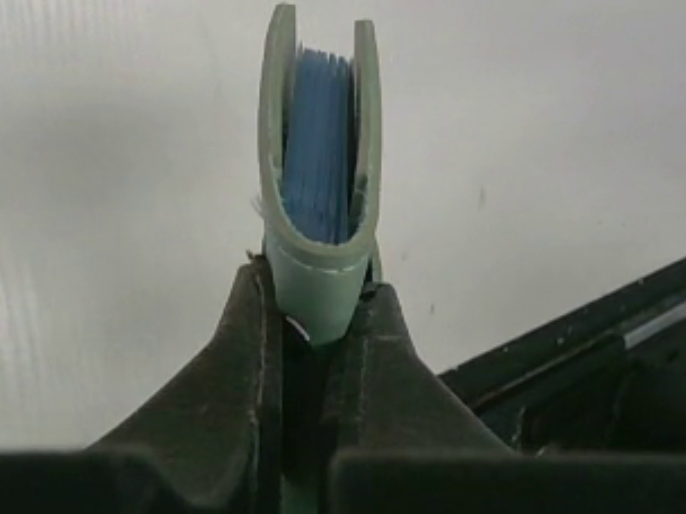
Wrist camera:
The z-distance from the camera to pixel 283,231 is 11.2 centimeters.
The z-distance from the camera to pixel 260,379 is 9.7 centimeters.
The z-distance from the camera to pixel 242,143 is 36.5 centimeters.
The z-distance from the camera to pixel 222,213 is 36.3 centimeters.
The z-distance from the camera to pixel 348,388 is 9.5 centimeters.
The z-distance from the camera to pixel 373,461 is 3.4 centimeters.
